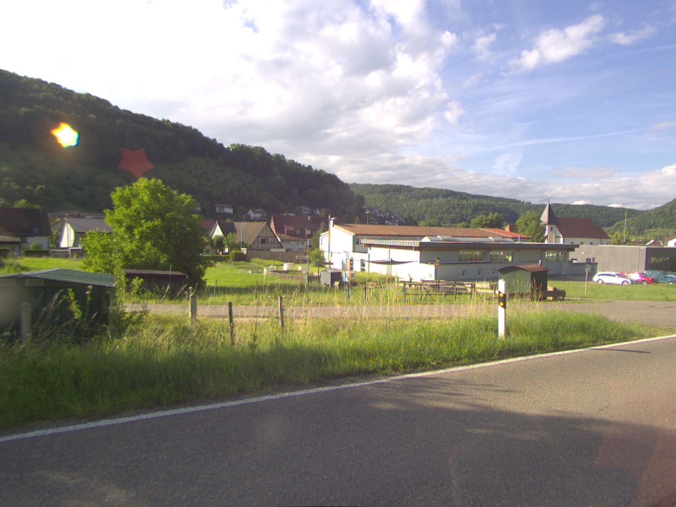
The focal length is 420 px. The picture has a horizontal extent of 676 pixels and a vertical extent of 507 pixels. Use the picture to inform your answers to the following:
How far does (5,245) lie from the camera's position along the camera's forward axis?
5735 cm

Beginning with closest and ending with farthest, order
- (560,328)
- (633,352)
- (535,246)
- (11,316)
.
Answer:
(11,316) → (633,352) → (560,328) → (535,246)

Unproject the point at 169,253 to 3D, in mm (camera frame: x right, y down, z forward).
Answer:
(-12634, 7, 30664)

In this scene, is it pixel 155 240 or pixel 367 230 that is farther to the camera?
pixel 367 230

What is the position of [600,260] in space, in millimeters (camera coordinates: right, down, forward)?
(50296, 1330, 81708)

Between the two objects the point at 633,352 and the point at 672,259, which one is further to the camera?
the point at 672,259

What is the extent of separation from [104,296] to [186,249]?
26.6 m

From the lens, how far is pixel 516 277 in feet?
77.5

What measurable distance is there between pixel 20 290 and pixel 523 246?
67.3 m

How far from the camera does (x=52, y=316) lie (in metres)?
5.93

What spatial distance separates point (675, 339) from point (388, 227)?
70.0 m

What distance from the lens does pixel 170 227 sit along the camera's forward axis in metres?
31.5

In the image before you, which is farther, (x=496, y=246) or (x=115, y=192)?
(x=496, y=246)

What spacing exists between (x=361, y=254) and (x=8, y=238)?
58.1m

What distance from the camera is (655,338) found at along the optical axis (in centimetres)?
810

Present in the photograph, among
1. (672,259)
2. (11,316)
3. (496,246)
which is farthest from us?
(672,259)

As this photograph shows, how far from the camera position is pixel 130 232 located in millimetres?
32410

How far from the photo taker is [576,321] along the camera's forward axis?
330 inches

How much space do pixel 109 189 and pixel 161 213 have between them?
13.9 ft

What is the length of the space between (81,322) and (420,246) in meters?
51.0

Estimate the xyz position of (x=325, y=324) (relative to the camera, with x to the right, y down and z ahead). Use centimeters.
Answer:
(-24, 127, 769)

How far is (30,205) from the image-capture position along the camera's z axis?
76.6 metres

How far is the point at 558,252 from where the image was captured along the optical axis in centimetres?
6855
